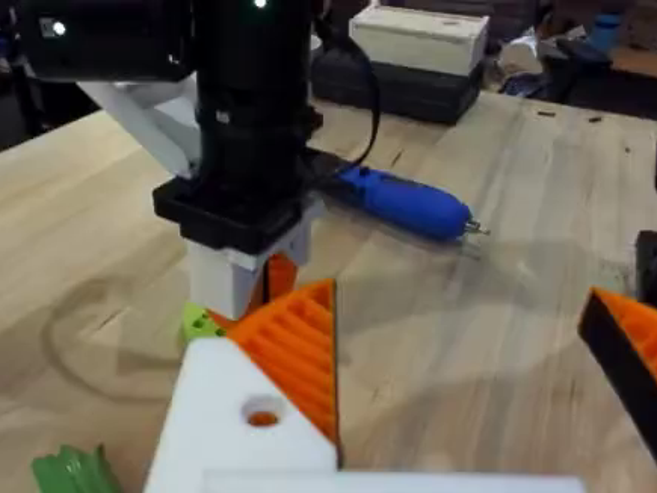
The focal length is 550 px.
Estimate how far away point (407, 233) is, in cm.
54.8
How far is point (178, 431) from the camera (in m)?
0.125
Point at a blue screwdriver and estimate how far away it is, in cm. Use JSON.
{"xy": [417, 206], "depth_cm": 52.1}
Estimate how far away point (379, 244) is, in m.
0.530
